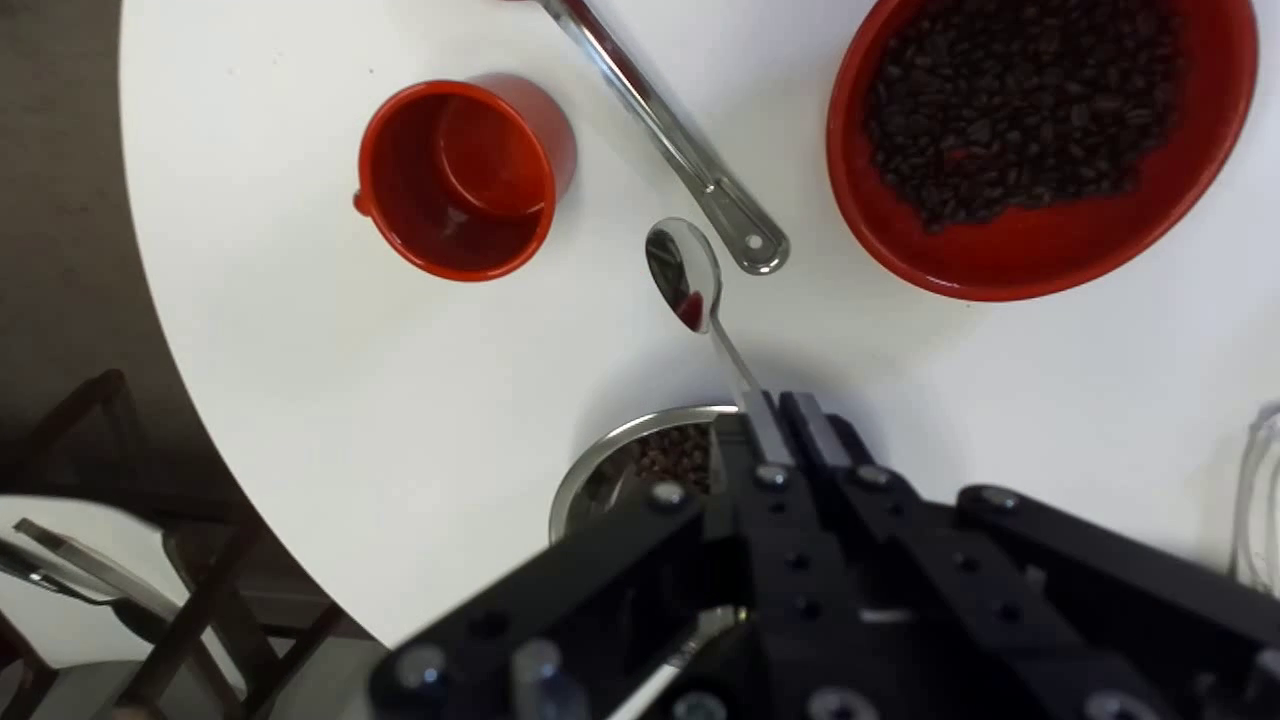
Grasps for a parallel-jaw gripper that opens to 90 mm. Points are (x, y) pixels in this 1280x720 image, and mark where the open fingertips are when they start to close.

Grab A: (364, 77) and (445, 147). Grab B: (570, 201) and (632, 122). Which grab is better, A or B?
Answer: A

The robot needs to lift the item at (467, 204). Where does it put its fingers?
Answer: [[492, 139], [558, 65]]

